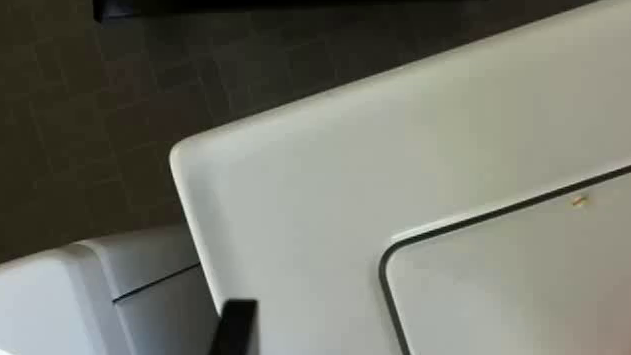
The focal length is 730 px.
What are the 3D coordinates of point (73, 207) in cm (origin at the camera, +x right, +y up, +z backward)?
(-47.8, -6.1, -145.0)

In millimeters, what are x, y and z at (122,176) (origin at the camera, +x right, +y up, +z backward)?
(-377, 0, -1441)

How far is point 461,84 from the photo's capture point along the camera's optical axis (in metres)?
0.371

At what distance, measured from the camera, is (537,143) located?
0.368 metres

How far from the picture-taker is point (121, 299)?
0.456 metres

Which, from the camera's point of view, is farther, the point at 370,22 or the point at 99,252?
the point at 370,22

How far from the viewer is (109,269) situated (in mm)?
459

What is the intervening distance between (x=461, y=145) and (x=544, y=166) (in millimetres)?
42

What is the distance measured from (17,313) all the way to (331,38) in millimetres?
1070

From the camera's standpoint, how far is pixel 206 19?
142.6cm

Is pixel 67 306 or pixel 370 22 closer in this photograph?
pixel 67 306

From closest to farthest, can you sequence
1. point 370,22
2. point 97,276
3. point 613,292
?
point 613,292
point 97,276
point 370,22

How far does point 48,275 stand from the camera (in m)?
0.410

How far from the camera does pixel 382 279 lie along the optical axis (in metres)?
0.371

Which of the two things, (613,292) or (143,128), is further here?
(143,128)

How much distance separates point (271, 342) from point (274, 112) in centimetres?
11.9

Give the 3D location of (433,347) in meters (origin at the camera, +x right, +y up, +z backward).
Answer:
(0.060, -0.087, -0.367)

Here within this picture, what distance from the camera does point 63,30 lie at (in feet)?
4.774

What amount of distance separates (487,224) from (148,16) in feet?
3.808

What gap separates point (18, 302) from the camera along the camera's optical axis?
39.9 cm

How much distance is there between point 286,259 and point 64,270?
136 mm

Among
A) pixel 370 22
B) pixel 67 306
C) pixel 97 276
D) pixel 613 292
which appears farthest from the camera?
pixel 370 22

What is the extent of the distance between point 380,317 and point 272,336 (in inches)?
2.21
